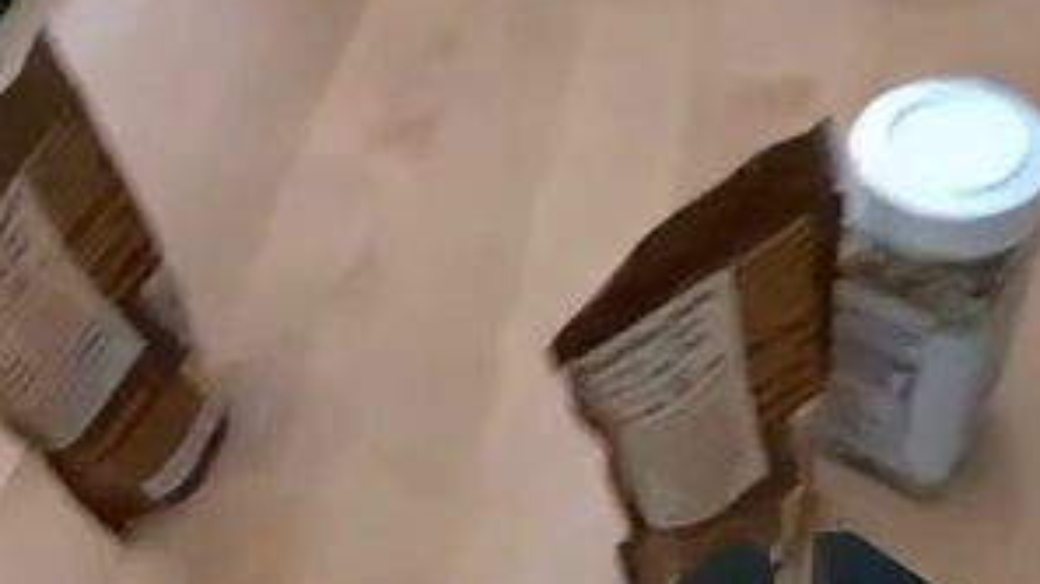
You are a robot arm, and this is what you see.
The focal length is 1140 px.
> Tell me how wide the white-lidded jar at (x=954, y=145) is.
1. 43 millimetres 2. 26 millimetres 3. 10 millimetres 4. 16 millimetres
1
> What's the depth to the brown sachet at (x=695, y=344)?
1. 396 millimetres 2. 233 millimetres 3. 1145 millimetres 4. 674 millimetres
2
